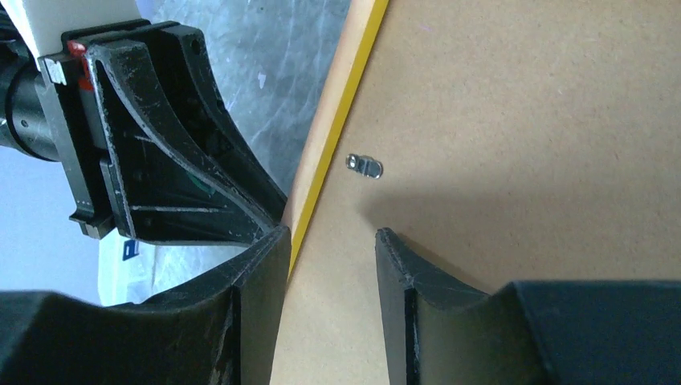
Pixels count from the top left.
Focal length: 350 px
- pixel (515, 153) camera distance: 115 mm
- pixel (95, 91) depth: 145 mm
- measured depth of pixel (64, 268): 565 mm
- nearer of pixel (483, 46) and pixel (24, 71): pixel (483, 46)
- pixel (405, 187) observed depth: 148 mm
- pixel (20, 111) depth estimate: 164 mm
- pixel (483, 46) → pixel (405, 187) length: 60 mm
